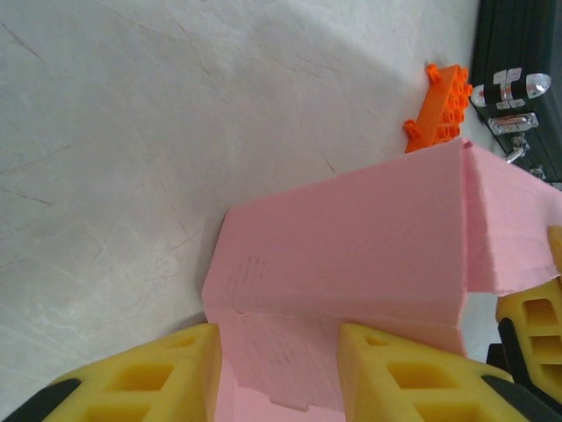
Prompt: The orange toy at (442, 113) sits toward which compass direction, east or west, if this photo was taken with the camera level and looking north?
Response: east

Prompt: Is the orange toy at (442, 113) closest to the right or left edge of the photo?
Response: right

